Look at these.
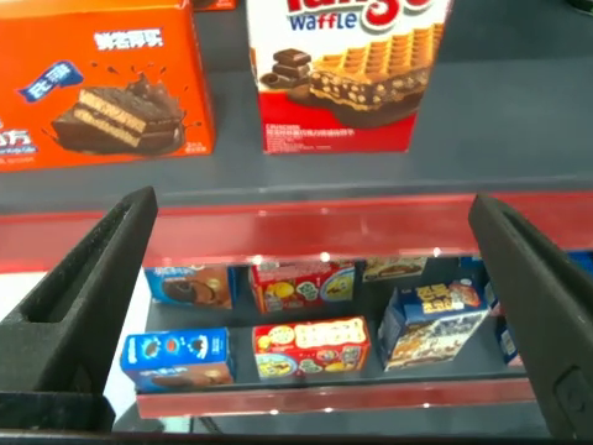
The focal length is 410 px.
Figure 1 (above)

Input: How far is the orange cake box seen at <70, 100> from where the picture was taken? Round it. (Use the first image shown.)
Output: about 21 centimetres
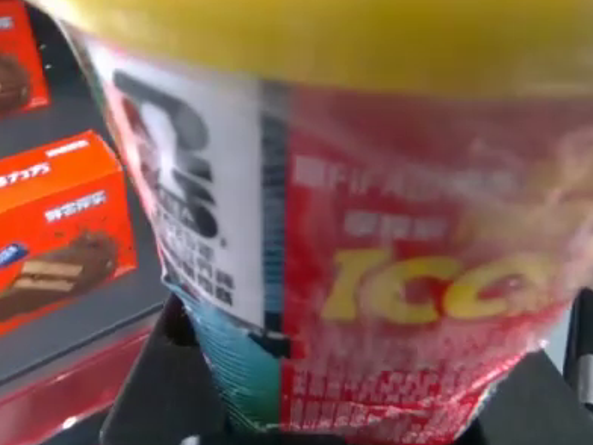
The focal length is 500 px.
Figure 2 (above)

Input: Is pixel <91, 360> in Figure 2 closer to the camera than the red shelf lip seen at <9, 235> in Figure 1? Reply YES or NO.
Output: NO
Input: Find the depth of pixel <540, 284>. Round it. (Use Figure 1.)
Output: about 9 centimetres
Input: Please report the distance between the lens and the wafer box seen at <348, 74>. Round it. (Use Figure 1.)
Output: about 22 centimetres
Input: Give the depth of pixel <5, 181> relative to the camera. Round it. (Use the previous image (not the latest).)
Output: about 24 centimetres
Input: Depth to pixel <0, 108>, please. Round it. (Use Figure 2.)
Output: about 42 centimetres
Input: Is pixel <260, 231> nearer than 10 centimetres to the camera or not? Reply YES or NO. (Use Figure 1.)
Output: NO
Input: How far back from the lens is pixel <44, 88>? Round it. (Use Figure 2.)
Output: about 44 centimetres
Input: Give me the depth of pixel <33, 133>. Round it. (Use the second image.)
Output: about 43 centimetres
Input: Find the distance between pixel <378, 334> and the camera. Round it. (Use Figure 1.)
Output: about 52 centimetres
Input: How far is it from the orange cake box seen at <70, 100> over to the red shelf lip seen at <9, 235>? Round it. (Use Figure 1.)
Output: about 9 centimetres
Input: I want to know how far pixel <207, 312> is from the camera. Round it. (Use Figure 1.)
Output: about 57 centimetres
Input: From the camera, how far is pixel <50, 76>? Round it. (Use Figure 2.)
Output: about 48 centimetres
